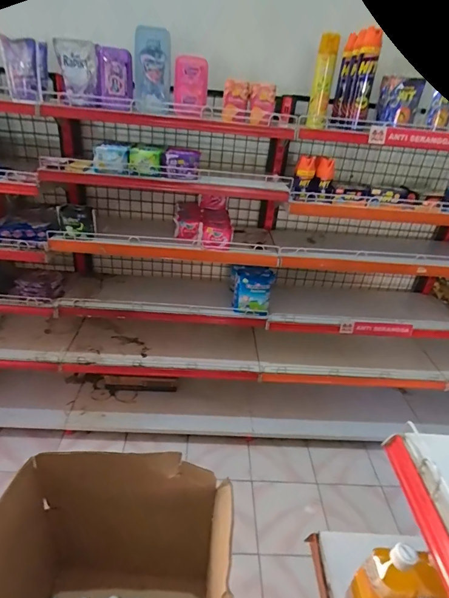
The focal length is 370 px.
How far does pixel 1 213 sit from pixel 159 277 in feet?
2.389

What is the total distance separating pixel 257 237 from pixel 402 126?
675 mm

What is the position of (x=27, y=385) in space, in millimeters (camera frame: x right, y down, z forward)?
(-960, 420, 1799)

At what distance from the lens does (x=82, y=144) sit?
1533 mm

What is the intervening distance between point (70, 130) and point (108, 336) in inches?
35.47

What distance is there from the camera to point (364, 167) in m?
1.603

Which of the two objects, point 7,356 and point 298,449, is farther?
point 298,449

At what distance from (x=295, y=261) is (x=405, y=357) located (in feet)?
3.985

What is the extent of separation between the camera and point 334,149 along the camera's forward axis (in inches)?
61.48

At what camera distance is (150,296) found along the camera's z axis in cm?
178.8

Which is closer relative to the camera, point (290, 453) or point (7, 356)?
point (7, 356)

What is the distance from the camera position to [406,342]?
86.78 inches

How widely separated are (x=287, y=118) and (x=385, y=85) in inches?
13.71

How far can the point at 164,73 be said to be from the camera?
1.243 m

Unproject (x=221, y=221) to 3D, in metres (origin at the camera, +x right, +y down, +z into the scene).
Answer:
(-0.013, -0.301, 1.440)

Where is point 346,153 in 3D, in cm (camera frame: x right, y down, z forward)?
(51.8, -61.8, 156.7)

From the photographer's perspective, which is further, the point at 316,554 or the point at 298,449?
the point at 298,449

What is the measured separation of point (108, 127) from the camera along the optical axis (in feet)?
4.836

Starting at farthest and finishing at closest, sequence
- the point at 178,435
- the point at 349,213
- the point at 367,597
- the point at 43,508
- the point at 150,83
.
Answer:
1. the point at 178,435
2. the point at 349,213
3. the point at 150,83
4. the point at 43,508
5. the point at 367,597

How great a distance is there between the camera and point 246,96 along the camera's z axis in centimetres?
125.6

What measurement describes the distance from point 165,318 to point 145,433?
1.932 feet

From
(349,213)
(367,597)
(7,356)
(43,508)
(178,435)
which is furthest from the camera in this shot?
(178,435)

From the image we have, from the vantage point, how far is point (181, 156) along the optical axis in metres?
1.250
